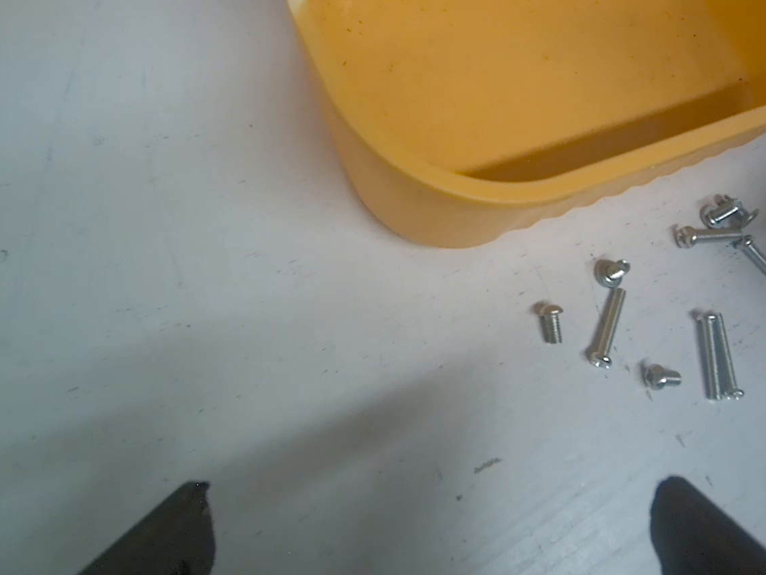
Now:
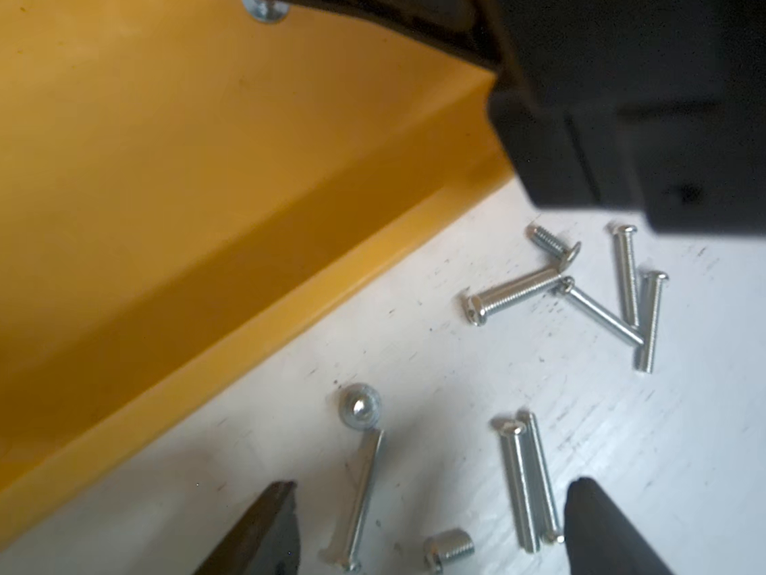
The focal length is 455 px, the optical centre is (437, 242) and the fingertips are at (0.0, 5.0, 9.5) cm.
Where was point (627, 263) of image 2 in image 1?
out of view
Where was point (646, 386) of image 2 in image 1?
out of view
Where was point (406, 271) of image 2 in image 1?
[637, 201]
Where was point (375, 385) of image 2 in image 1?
[616, 265]
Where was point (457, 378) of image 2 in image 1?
[668, 278]
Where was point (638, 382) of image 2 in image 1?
out of view
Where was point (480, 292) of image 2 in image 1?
[688, 227]
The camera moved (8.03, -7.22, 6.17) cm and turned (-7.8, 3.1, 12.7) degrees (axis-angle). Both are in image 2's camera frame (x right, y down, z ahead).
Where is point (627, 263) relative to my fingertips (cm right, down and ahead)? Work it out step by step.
Same point in image 1: out of view, so can't triangulate
Depth by eye ~ 15.6 cm
Right of the camera = (x - centre x) * depth / focal length = (627 - 437) * 15.6 / 455 = 6.5 cm
Down from the camera = (y - centre y) * depth / focal length = (263 - 242) * 15.6 / 455 = 0.7 cm
Offset = (right, down, depth) - fingertips = (6.5, 0.7, 15.6) - (0.0, 5.0, 9.5) = (6.5, -4.3, 6.1) cm
If I closed now, would that point be between the fingertips? no
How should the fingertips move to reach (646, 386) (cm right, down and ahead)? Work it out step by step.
Same point in image 1: out of view, so can't triangulate
Depth by eye ~ 14.9 cm
Right of the camera ~ 6.9 cm
Down from the camera ~ 4.4 cm
Offset = (right, down, depth) - fingertips = (6.9, 4.4, 14.9) - (0.0, 5.0, 9.5) = (6.9, -0.6, 5.4) cm
If I closed now, would that point be between the fingertips? no
